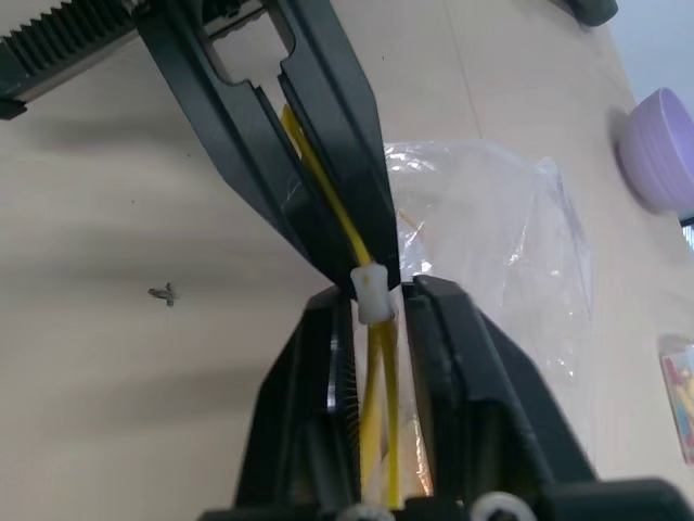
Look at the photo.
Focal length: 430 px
farther object (the spot at pixel 668,96 | the spot at pixel 341,249):
the spot at pixel 668,96
dist the spot at pixel 665,426 to the spot at pixel 291,355:
14.6 inches
range to the spot at pixel 325,131:
3.3 inches
relative depth the spot at pixel 46,185 wrt the spot at pixel 269,204:
1.0 inches
measured depth of the spot at pixel 665,426:
12.6 inches
the spot at pixel 291,355 depth (from camera):
2.8 inches
